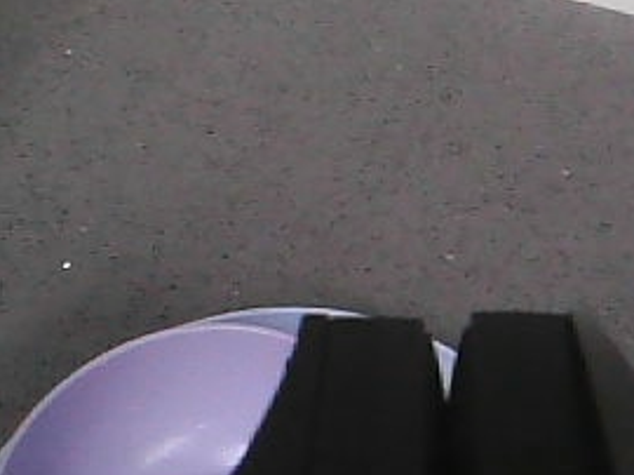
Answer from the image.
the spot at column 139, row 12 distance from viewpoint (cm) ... 65.0
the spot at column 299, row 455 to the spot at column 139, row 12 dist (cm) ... 58.4
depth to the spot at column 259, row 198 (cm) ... 55.8
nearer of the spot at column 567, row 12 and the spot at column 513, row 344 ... spot at column 513, row 344
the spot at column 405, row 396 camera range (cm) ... 9.8
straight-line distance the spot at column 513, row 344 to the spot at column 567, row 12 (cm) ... 57.6
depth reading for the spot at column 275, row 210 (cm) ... 55.2
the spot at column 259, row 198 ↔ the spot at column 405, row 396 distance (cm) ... 46.2
